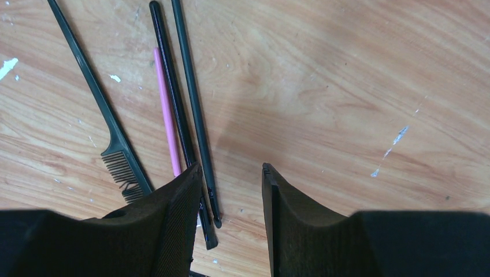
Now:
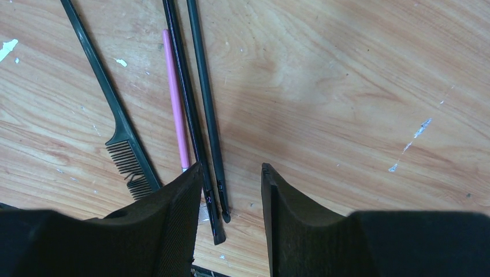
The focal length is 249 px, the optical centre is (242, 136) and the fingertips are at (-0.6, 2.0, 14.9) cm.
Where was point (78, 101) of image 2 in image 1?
[74, 114]
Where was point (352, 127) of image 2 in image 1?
[334, 135]
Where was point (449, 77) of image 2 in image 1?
[422, 87]
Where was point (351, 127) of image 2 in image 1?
[333, 135]
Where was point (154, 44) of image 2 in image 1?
[146, 61]
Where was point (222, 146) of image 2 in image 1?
[212, 155]
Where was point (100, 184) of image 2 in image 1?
[96, 193]
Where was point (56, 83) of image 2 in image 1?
[54, 98]
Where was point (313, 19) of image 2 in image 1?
[293, 36]
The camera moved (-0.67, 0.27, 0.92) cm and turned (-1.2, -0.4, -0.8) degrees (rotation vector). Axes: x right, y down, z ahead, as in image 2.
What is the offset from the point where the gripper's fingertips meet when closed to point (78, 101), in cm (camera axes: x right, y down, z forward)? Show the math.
Same point in image 1: (74, 114)
Lens distortion: small
Without the rotation = (74, 114) rotated by (1.2, 0.4, 0.8) degrees = (77, 107)
Shift in y = 107 - 101 = 6 px, too small to triangulate
Estimated depth ~ 15.3 cm
Right of the camera = (x - centre x) * depth / focal length = (78 - 242) * 15.3 / 249 = -10.1 cm
Down from the camera = (y - centre y) * depth / focal length = (101 - 136) * 15.3 / 249 = -2.2 cm
Offset = (right, down, depth) - fingertips = (-10.1, -2.2, 15.3) - (-0.6, 2.0, 14.9) = (-9.5, -4.2, 0.4) cm
Between the fingers? no
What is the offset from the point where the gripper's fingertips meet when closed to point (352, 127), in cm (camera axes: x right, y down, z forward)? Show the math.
Same point in image 1: (334, 135)
Lens distortion: small
Without the rotation = (334, 135) rotated by (1.2, 0.4, 0.8) degrees = (336, 131)
Shift in x = 336 - 352 = -16 px
Pixels from centre = 336 - 242 = 94 px
Depth = (focal length * move right - pixels from centre * move ahead) / shift = (249 * (-0.67) - 94 * 0.92) / (-16) = (-166.83 - 86.48) / (-16) = -253.31 / (-16) = 15.8 cm
Right of the camera = (x - centre x) * depth / focal length = (352 - 242) * 15.8 / 249 = 7.0 cm
Down from the camera = (y - centre y) * depth / focal length = (127 - 136) * 15.8 / 249 = -0.6 cm
Offset = (right, down, depth) - fingertips = (7.0, -0.6, 15.8) - (-0.6, 2.0, 14.9) = (7.6, -2.6, 0.9) cm
Between the fingers? no
